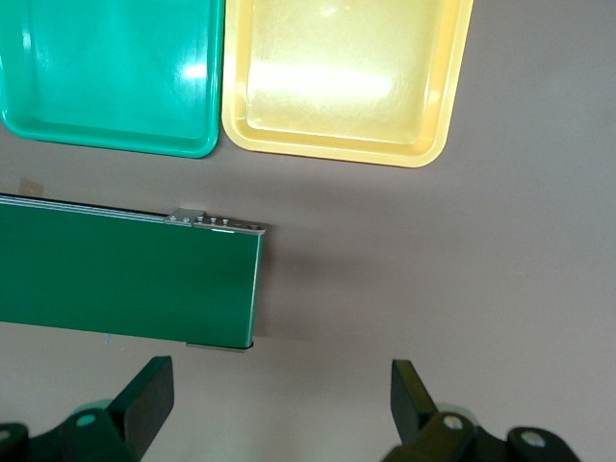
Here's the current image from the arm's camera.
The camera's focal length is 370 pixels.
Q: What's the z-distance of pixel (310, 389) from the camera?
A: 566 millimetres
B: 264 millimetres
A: A
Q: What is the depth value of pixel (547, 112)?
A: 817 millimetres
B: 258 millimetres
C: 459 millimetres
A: C
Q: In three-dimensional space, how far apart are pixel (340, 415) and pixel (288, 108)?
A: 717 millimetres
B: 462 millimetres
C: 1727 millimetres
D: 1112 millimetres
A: B
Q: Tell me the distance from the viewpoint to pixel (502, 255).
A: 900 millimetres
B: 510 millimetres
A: B
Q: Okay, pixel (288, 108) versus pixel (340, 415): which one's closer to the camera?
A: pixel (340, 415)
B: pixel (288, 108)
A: B
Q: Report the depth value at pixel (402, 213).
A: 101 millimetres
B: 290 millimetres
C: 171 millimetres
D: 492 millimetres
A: D
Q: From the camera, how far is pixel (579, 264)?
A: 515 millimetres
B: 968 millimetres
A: A
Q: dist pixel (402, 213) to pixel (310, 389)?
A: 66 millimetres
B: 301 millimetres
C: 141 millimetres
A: B
